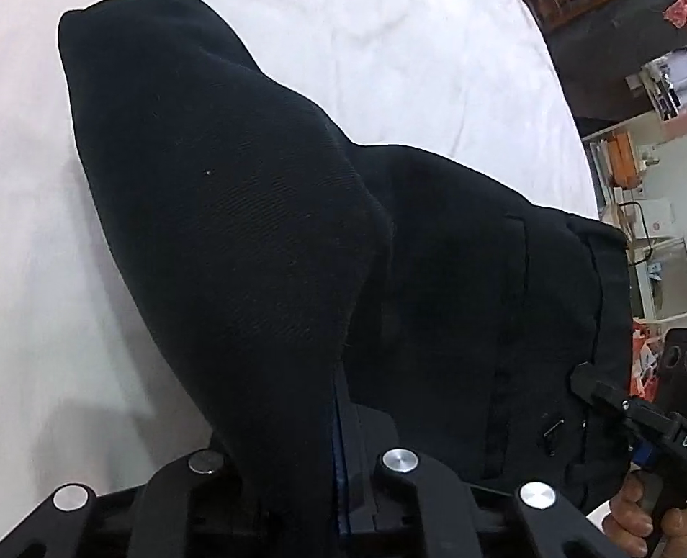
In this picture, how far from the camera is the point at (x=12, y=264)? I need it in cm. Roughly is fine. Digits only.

14

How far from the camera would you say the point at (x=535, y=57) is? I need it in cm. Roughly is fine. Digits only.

78

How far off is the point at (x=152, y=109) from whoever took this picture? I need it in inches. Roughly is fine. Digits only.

3

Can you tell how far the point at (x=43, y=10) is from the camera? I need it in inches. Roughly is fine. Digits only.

6

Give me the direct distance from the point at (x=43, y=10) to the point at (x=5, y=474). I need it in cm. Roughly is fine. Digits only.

22

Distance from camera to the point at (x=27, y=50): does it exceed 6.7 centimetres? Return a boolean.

true

